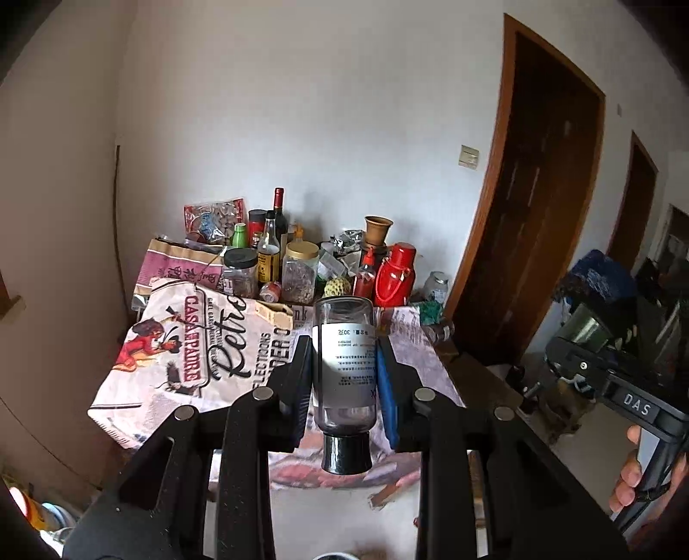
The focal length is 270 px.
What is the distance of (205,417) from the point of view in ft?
0.220

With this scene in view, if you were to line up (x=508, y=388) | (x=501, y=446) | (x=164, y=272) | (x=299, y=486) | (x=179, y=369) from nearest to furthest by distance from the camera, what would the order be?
(x=501, y=446), (x=299, y=486), (x=179, y=369), (x=164, y=272), (x=508, y=388)

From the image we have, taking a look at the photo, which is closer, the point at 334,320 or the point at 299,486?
the point at 334,320

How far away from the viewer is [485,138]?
843mm

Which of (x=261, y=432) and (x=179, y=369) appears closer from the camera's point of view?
(x=261, y=432)

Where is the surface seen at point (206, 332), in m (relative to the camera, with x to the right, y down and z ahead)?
(-0.328, 0.131, 0.559)

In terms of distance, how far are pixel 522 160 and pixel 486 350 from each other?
1449 millimetres

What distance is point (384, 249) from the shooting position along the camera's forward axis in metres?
0.775

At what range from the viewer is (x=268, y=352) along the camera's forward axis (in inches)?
21.80

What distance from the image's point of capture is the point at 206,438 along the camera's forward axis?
0.061 m

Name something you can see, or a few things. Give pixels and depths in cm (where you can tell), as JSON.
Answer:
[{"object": "table", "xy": [414, 345], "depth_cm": 64.4}, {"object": "clear bottle", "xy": [343, 362]}]

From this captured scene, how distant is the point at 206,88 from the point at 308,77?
1.180 feet

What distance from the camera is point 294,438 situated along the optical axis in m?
0.066

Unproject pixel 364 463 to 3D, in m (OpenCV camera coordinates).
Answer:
(0.008, 0.076, 0.089)

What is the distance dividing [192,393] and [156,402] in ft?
0.261

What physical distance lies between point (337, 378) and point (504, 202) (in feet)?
6.562

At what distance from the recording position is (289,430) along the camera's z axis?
0.215ft

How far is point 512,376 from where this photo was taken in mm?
1406
